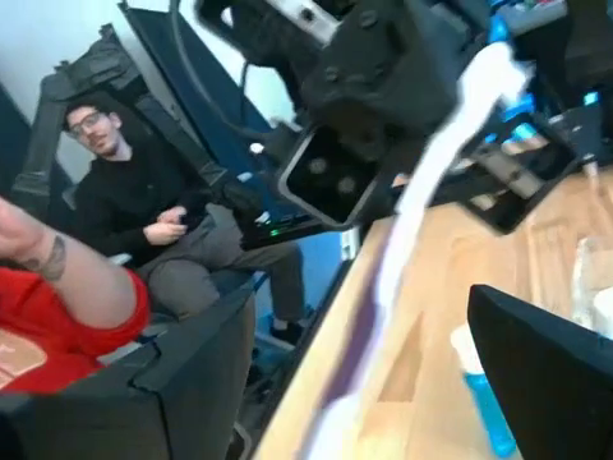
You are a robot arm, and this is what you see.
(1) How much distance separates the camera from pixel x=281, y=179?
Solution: Pixel x=281, y=179 sits about 19.5 cm away.
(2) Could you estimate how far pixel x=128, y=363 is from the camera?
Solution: Maybe 6.7 cm.
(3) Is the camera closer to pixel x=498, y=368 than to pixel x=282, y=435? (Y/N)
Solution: Y
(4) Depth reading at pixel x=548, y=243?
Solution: Roughly 41.4 cm from the viewpoint.
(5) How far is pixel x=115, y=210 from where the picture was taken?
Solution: It's about 157.6 cm away.
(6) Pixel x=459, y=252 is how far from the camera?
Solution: Depth: 47.6 cm.
